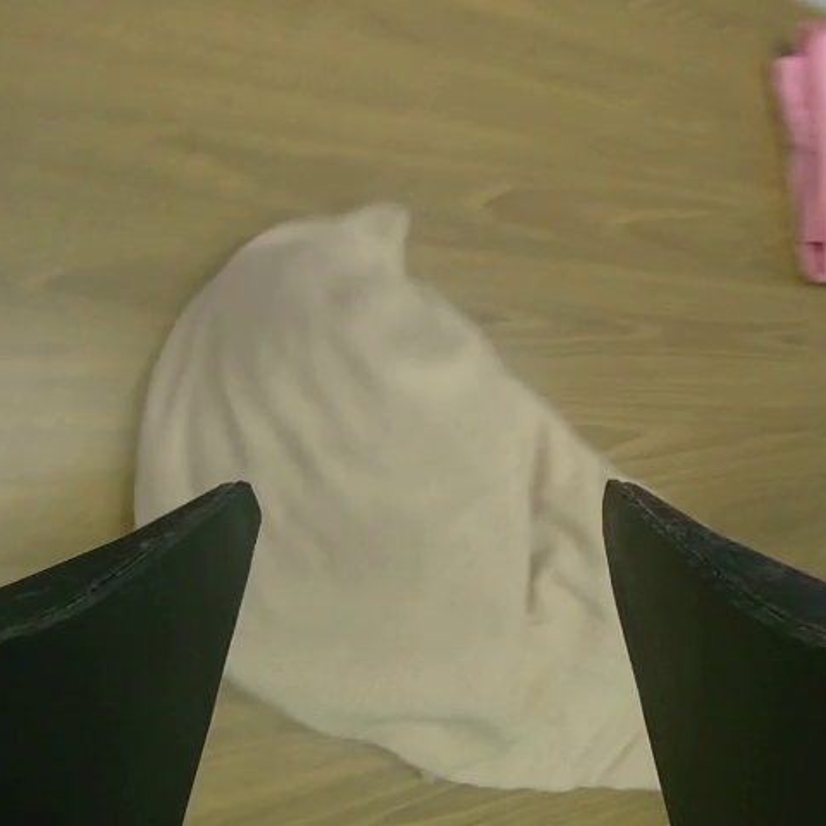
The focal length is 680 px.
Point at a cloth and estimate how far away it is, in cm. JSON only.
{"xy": [429, 618], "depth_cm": 38.6}
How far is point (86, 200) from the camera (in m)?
0.314
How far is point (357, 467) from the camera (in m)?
0.370
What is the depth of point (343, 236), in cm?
37.2
